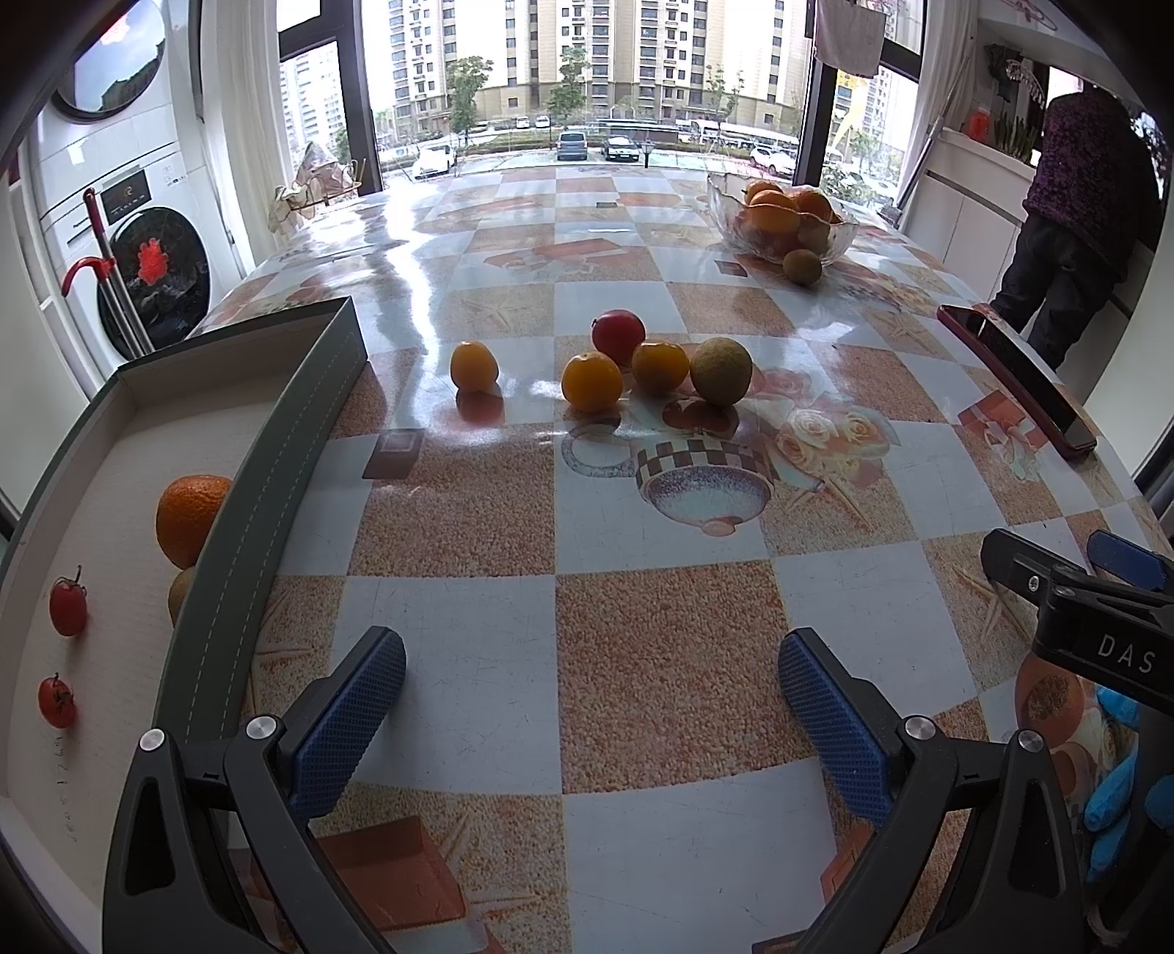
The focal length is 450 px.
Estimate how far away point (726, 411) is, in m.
0.17
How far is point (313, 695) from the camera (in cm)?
7.4
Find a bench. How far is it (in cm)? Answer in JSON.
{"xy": [660, 630], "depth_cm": 11.9}
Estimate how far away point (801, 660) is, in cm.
9.6
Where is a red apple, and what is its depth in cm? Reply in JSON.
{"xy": [618, 332], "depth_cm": 18.1}
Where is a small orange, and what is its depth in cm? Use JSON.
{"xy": [473, 364], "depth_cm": 17.0}
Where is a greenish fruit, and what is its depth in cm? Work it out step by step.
Position in the image: (722, 370)
Endpoints: (695, 349), (746, 394)
Span in the image = √((746 − 695)² + (394 − 349)²) = 68 px
True span ≈ 2.6 cm
Depth = focal length × true span / span in the image = 450 × 2.6 / 68 = 17.2 cm
